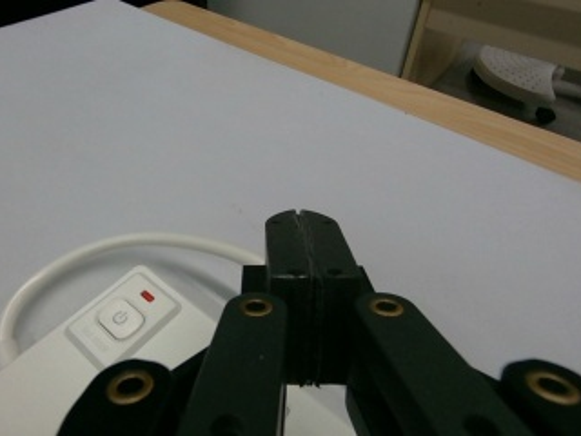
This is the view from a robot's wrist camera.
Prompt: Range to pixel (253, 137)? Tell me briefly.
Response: 292 mm from the camera.

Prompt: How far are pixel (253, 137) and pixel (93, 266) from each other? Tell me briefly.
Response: Estimated: 146 mm.

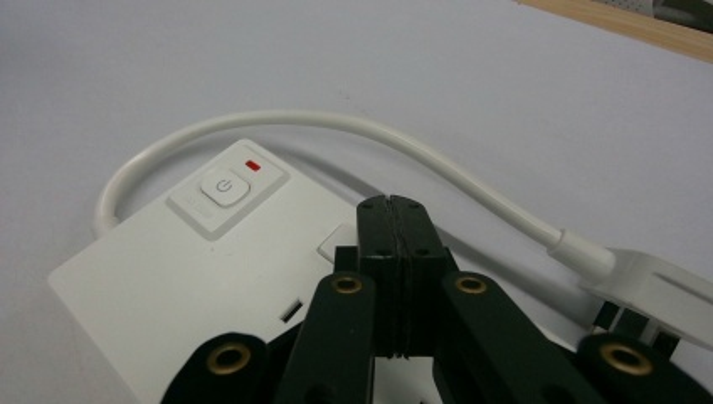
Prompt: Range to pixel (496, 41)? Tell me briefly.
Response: 247 mm from the camera.

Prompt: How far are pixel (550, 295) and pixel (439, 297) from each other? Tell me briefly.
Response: Estimated: 89 mm.

